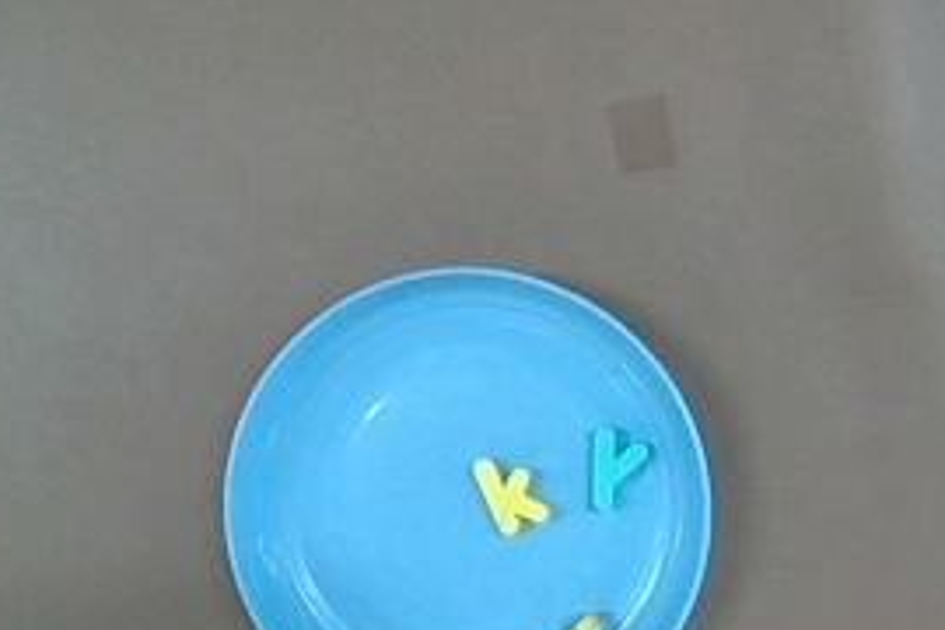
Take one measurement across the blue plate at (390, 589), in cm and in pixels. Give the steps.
Actual size ≈ 19.7 cm
Opposite edges: (225, 511), (708, 511)
Apparent size = 708 - 225 = 483 px
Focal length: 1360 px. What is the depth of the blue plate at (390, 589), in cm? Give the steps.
Distance from the camera = focal length × actual size / apparent size = 1360 × 19.7 / 483 = 55.5 cm
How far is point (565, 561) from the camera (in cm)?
56.7
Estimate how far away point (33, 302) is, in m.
0.568
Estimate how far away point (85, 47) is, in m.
0.557
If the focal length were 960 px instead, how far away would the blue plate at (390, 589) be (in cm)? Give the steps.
Distance from the camera = focal length × actual size / apparent size = 960 × 19.7 / 483 = 39.2 cm
